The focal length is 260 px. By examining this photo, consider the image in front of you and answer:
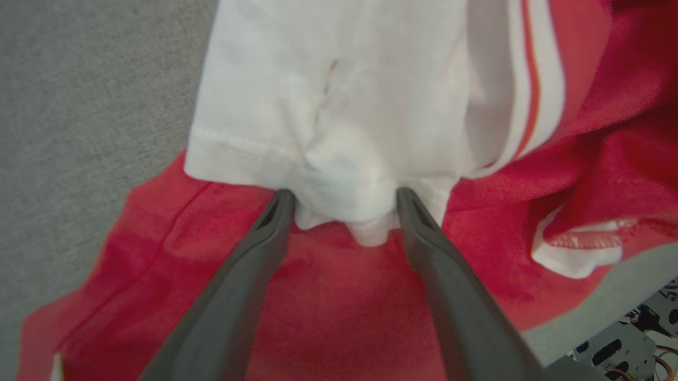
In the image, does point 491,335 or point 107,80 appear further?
point 107,80

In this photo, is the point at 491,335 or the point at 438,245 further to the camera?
the point at 438,245

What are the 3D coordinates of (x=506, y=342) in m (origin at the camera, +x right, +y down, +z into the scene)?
(0.036, 0.035, 0.054)

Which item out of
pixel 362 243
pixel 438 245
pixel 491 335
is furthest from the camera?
pixel 362 243

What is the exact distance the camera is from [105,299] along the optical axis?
0.09 m

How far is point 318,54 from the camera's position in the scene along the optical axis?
95 mm

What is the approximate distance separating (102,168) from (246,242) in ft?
0.21

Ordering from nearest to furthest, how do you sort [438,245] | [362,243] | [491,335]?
[491,335] → [438,245] → [362,243]

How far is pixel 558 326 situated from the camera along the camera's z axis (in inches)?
4.93

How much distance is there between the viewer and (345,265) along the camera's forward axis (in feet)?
0.36

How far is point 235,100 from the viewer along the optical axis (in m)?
0.09

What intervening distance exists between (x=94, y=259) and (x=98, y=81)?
66mm

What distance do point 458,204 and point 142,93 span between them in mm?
131

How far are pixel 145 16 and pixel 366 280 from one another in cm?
13.2

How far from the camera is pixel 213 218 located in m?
0.10

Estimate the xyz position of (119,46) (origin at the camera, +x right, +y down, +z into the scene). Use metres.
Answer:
(-0.080, -0.050, 0.090)

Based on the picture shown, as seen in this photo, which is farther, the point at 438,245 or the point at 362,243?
the point at 362,243

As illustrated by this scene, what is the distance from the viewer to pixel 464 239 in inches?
4.46

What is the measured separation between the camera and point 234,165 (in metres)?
0.10

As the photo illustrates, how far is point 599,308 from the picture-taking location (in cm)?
12.9

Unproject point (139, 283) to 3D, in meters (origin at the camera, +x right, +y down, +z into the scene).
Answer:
(-0.078, 0.039, 0.097)

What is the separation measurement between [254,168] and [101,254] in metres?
0.07

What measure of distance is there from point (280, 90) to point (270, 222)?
4.8 cm
